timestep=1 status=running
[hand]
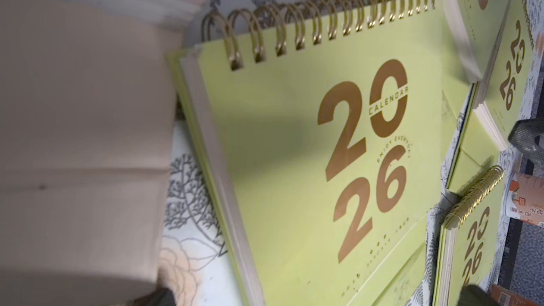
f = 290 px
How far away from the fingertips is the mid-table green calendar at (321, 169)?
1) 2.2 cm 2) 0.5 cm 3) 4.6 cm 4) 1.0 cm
3
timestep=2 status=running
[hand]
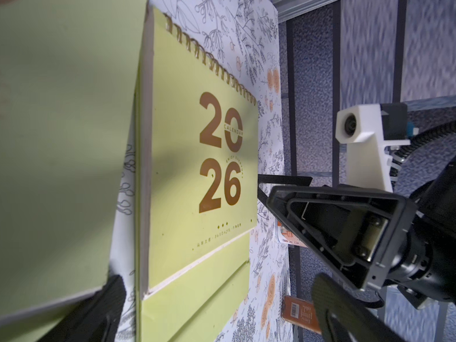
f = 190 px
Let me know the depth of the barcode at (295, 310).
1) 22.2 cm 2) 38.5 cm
2
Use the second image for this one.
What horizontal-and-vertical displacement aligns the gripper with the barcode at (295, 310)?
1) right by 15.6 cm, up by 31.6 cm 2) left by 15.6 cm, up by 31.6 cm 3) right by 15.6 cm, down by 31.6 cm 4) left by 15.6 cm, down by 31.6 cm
3
